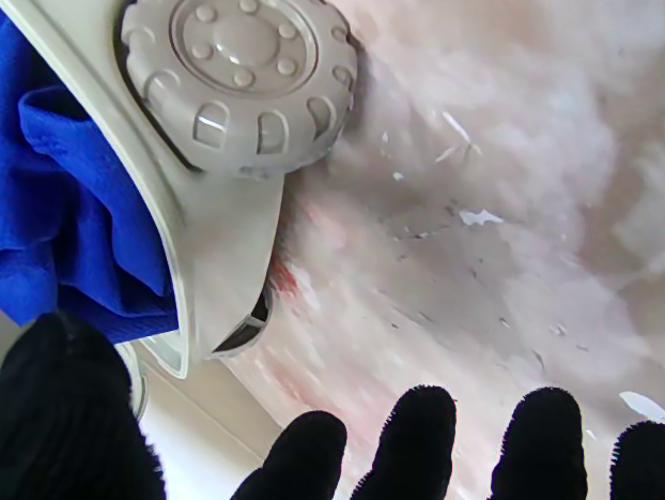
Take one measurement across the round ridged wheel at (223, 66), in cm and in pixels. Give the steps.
Real size ~ 5.6 cm
Opposite edges: (126, 64), (357, 70)
Apparent size = sqrt((357 - 126)**2 + (70 - 64)**2) = 231 px
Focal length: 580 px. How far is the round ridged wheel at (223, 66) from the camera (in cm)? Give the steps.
Depth = focal length * real size / apparent size = 580 * 5.6 / 231 = 14.1 cm
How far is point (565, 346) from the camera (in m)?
0.170
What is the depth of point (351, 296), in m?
0.247
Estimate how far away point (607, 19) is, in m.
0.106
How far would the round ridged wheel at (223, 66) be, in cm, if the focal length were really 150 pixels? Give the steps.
Depth = focal length * real size / apparent size = 150 * 5.6 / 231 = 3.6 cm
